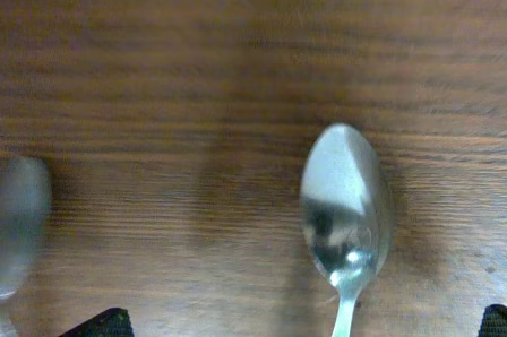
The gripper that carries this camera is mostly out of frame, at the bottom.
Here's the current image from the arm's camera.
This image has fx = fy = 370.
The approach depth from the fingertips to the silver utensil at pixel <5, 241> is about 3.2 cm.
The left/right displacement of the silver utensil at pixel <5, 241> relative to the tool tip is 10.2 cm to the left.
